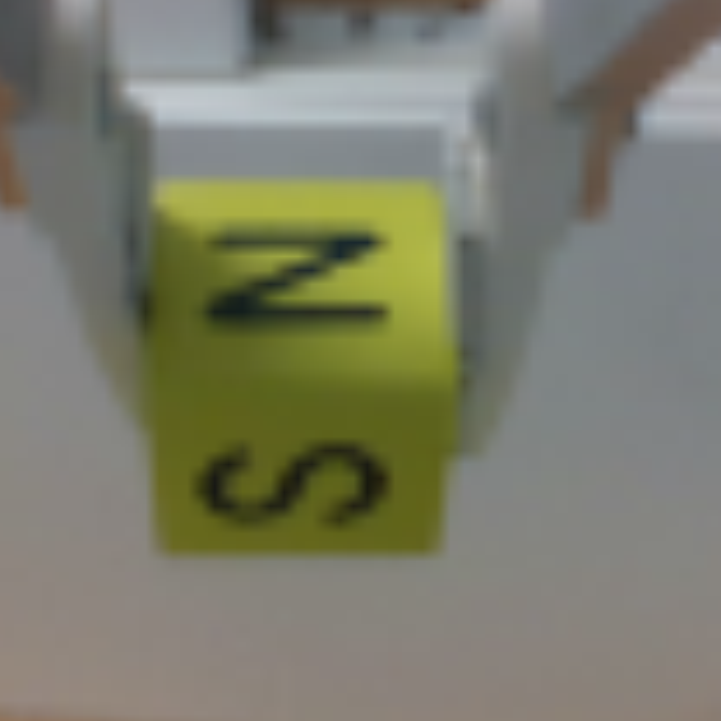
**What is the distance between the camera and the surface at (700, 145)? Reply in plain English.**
Seen from the camera, the surface at (700, 145) lies at a depth of 356 millimetres.

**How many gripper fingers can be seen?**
Two gripper fingers can be seen.

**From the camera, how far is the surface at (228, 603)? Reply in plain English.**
Measured from the camera, the surface at (228, 603) is 475 millimetres away.

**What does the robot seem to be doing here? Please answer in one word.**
Gripping

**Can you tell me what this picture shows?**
A blurry close-up shows a yellow block marked with dark letters between two pale gripper fingers, above a plain greyish surface.

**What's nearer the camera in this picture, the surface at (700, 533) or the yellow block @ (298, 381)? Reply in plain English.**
In the comparison between the surface at (700, 533) and the yellow block @ (298, 381), the closer to the camera is the yellow block @ (298, 381).

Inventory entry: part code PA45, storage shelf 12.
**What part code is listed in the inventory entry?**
The part code listed is PA45.

